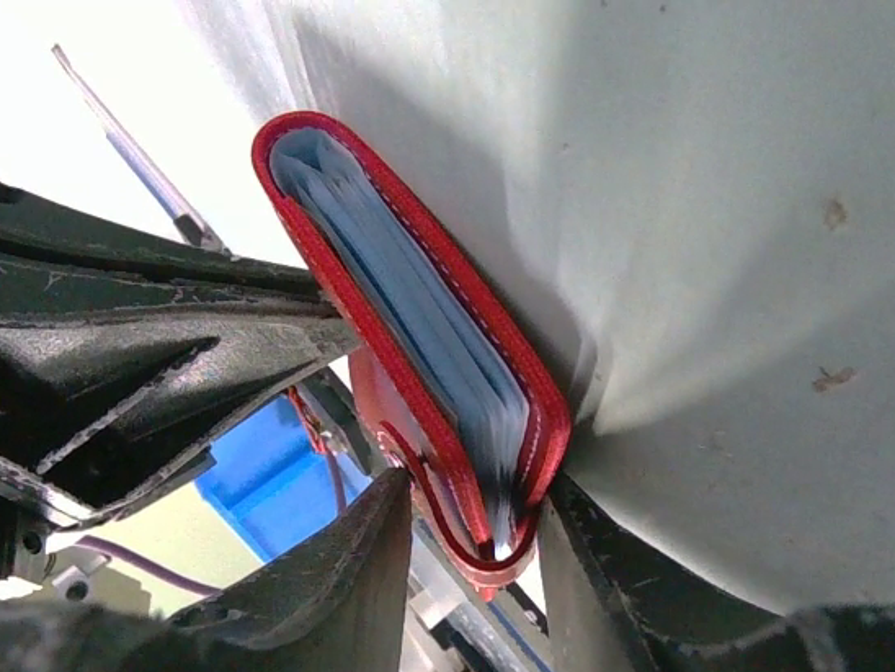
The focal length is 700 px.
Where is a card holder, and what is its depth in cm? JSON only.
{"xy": [387, 367], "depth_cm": 11.1}
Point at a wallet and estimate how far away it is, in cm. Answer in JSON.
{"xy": [454, 391], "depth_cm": 11.0}
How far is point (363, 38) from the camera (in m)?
0.096
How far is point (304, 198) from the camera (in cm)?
12.0
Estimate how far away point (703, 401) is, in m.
0.082
